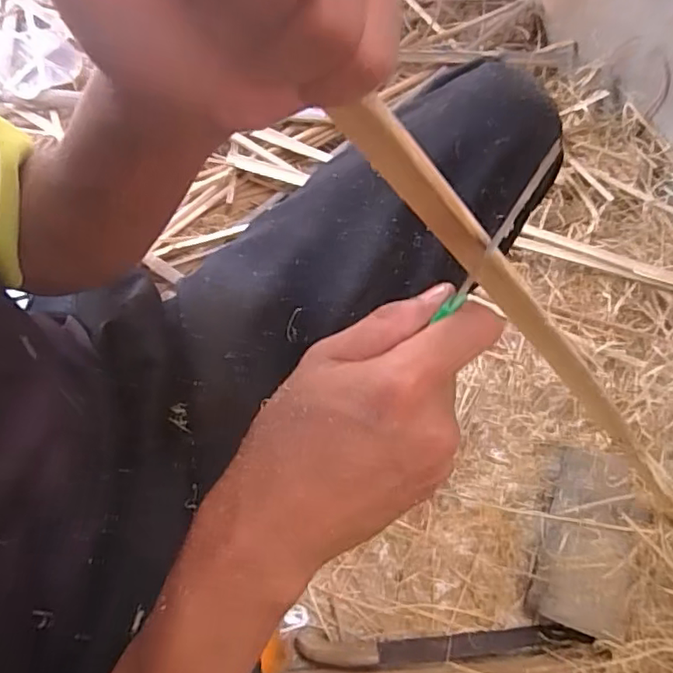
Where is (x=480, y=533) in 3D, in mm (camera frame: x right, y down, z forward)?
(181, 247, 731)

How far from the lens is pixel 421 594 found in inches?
28.17

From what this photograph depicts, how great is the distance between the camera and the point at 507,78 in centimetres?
38.4

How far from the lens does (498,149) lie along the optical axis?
0.379 metres

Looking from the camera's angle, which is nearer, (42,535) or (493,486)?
(42,535)

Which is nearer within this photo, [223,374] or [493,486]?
[223,374]

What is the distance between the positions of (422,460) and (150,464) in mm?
233

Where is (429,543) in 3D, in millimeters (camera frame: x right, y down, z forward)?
(117, 261, 734)

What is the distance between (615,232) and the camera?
0.860 metres

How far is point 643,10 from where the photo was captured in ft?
2.661

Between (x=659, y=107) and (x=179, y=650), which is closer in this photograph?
(x=179, y=650)

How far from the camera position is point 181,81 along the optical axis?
16.2 centimetres

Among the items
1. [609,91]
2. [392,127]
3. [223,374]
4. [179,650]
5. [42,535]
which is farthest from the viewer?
[609,91]

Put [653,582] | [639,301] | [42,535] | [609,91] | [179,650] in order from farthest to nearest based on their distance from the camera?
[609,91]
[639,301]
[653,582]
[42,535]
[179,650]

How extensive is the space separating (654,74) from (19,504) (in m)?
0.944

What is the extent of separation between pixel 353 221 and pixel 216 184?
1.713ft

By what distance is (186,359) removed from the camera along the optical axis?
0.423m

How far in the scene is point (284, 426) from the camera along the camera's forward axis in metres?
0.224

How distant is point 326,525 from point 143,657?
89mm

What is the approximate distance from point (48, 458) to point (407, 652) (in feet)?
1.718

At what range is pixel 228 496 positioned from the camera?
228mm

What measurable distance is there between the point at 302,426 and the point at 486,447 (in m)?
0.603

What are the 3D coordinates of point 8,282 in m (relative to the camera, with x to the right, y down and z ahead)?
(-0.185, -0.030, 0.329)
